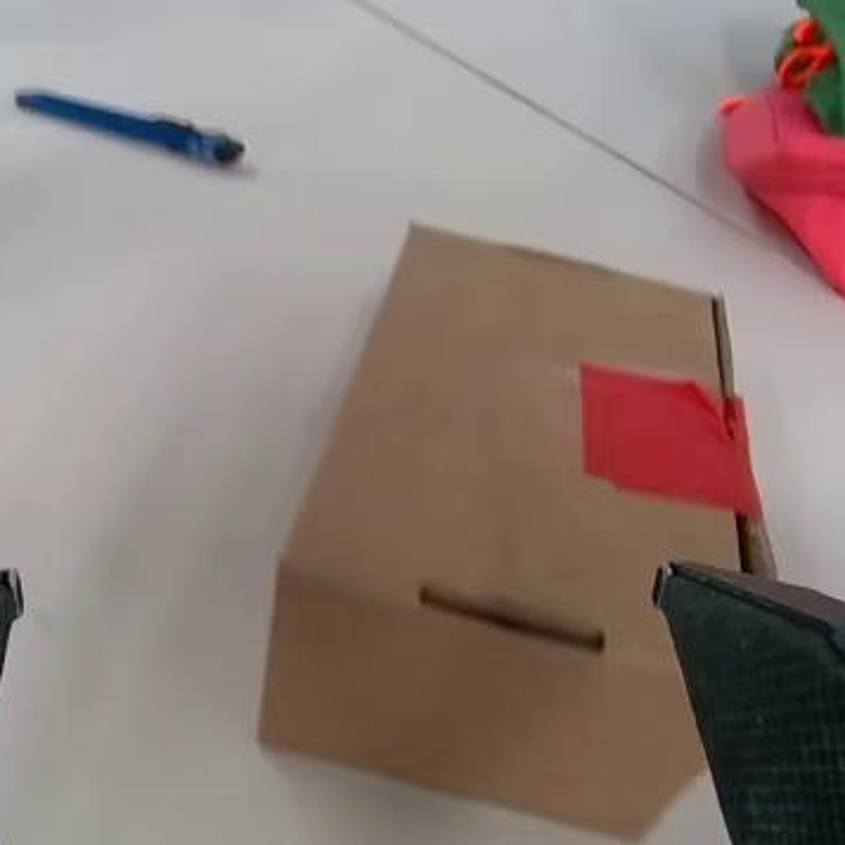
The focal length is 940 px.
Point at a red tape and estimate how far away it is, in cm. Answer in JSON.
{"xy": [661, 436], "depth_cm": 21.6}
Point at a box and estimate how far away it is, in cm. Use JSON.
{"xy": [472, 642], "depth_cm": 17.2}
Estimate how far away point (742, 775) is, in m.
0.086
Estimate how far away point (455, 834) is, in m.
0.202
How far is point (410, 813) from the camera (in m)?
0.206
